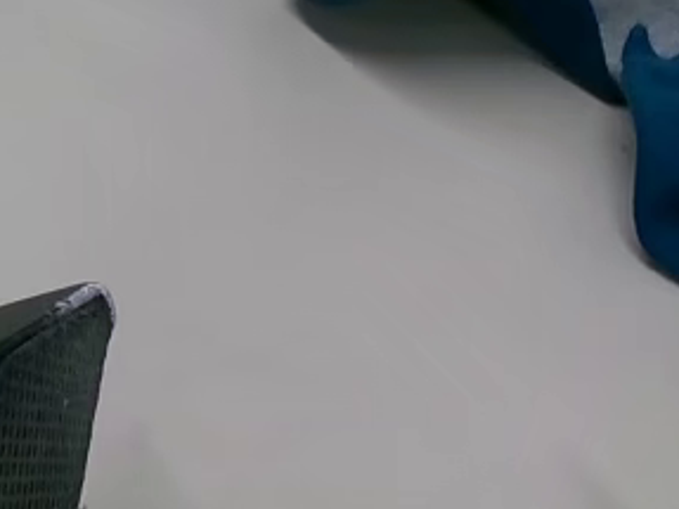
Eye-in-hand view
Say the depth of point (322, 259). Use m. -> approx. 0.181 m
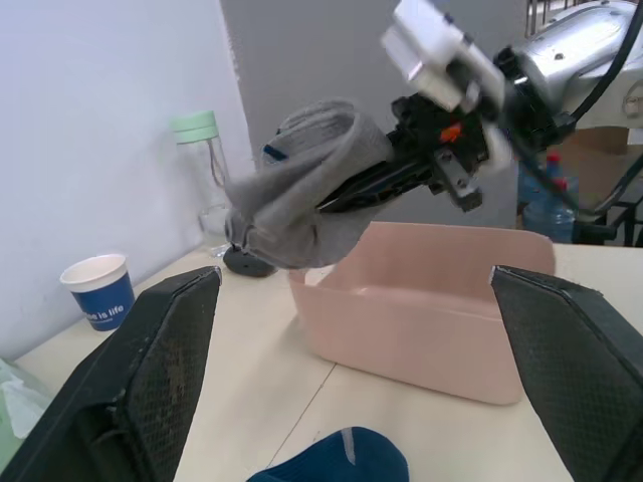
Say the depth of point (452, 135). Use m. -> approx. 0.214 m
